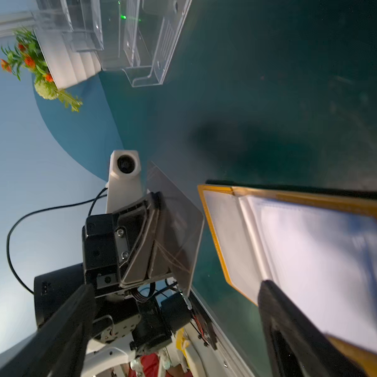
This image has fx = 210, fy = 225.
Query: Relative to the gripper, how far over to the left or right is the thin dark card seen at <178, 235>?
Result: Just about 8 mm to the right.
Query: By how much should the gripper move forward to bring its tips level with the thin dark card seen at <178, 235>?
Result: Around 47 mm forward.
